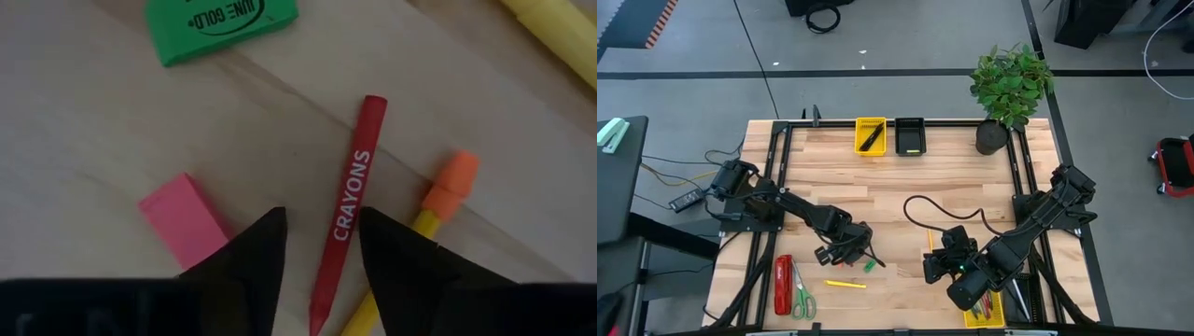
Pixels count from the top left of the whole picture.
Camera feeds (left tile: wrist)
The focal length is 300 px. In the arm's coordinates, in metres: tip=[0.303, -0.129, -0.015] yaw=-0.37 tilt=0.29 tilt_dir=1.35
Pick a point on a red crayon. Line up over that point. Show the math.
Red crayon: pixel (350, 210)
Spot straight below the gripper: (328, 223)
Offset right in the image ≈ 0.007 m
Offset up in the image ≈ 0.006 m
Image right, in the arm's axes = (cos(yaw), sin(yaw)) = (cos(-0.37), sin(-0.37)) = (0.932, -0.362)
Image up, in the arm's axes = (-sin(yaw), cos(yaw)) = (0.362, 0.932)
Move = offset right × image right + offset up × image up = 0.007 × (0.932, -0.362) + 0.006 × (0.362, 0.932) = (0.009, 0.003) m
New position = tip + move = (0.303, -0.129) + (0.009, 0.003) = (0.312, -0.126) m
Length of the move = √(0.009² + 0.003²) = 0.009 m
Already lined up (within 0.02 m)? 0.009 < 0.02, so yes
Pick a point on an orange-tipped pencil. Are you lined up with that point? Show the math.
Orange-tipped pencil: pixel (431, 210)
Spot straight below the gripper: (328, 223)
Offset right in the image ≈ 0.034 m
Offset up in the image ≈ 0.006 m
Image right, in the arm's axes = (cos(yaw), sin(yaw)) = (cos(-0.37), sin(-0.37)) = (0.932, -0.362)
Image up, in the arm's axes = (-sin(yaw), cos(yaw)) = (0.362, 0.932)
Move = offset right × image right + offset up × image up = 0.034 × (0.932, -0.362) + 0.006 × (0.362, 0.932) = (0.034, -0.007) m
New position = tip + move = (0.303, -0.129) + (0.034, -0.007) = (0.337, -0.136) m
Length of the move = √(0.034² + (-0.007)²) = 0.035 m
Lined up (within 0.02 m)? 0.035 ≥ 0.02, so no
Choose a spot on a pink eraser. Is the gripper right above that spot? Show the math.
Pink eraser: pixel (183, 219)
Spot straight below the gripper: (328, 223)
Offset right in the image ≈ -0.050 m
Offset up in the image ≈ 0.003 m
Image right, in the arm's axes = (cos(yaw), sin(yaw)) = (cos(-0.37), sin(-0.37)) = (0.932, -0.362)
Image up, in the arm's axes = (-sin(yaw), cos(yaw)) = (0.362, 0.932)
Move = offset right × image right + offset up × image up = -0.050 × (0.932, -0.362) + 0.003 × (0.362, 0.932) = (-0.046, 0.021) m
New position = tip + move = (0.303, -0.129) + (-0.046, 0.021) = (0.257, -0.108) m
Length of the move = √((-0.046)² + 0.021²) = 0.051 m
Lined up (within 0.02 m)? 0.051 ≥ 0.02, so no
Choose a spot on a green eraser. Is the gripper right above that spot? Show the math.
Green eraser: pixel (221, 22)
Spot straight below the gripper: (328, 223)
Offset right in the image ≈ -0.035 m
Offset up in the image ≈ 0.067 m
Image right, in the arm's axes = (cos(yaw), sin(yaw)) = (cos(-0.37), sin(-0.37)) = (0.932, -0.362)
Image up, in the arm's axes = (-sin(yaw), cos(yaw)) = (0.362, 0.932)
Move = offset right × image right + offset up × image up = -0.035 × (0.932, -0.362) + 0.067 × (0.362, 0.932) = (-0.008, 0.075) m
New position = tip + move = (0.303, -0.129) + (-0.008, 0.075) = (0.295, -0.054) m
Length of the move = √((-0.008)² + 0.075²) = 0.075 m
Lined up (within 0.02 m)? 0.075 ≥ 0.02, so no
